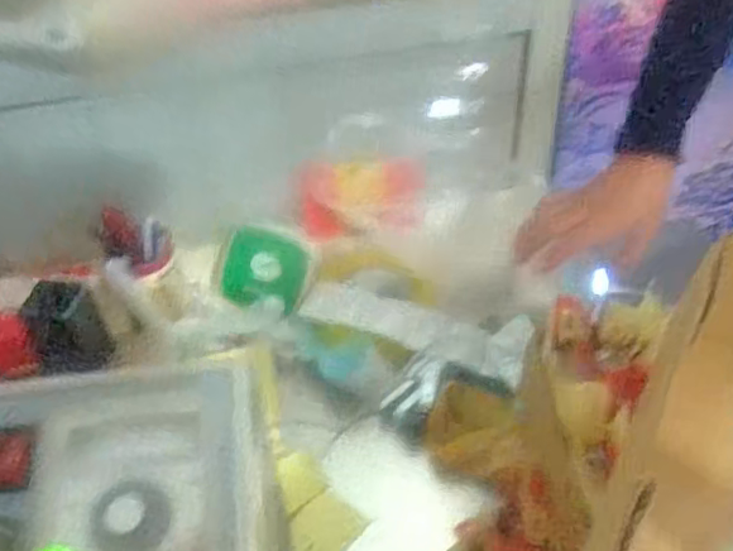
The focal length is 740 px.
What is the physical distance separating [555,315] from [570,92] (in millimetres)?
528

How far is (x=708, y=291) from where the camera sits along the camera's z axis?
49.2cm

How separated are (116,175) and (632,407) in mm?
572

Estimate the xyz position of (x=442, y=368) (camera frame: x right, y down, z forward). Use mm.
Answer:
(77, 94, 749)

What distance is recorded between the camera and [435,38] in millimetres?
754

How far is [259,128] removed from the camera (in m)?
0.812

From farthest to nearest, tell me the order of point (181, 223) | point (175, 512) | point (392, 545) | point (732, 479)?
point (181, 223)
point (392, 545)
point (732, 479)
point (175, 512)

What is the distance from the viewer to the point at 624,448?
514 mm

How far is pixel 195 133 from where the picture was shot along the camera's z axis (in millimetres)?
801

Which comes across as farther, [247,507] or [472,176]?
[472,176]

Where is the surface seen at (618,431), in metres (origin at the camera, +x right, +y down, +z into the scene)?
(0.176, 0.109, 0.517)

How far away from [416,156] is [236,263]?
232 millimetres

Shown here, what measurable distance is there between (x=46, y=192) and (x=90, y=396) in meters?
0.513

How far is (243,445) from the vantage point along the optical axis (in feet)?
1.115

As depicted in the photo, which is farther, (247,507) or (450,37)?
(450,37)

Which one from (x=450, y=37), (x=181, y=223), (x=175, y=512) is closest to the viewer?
(x=175, y=512)

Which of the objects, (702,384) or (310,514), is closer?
(702,384)

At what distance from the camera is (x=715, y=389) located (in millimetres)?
487

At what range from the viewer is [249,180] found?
83.2 cm

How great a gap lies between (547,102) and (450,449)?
394 millimetres

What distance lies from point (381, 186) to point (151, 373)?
0.502 metres

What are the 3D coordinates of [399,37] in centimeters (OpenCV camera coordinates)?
(3.4, -24.5, 76.1)

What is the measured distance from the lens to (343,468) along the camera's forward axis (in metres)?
0.708
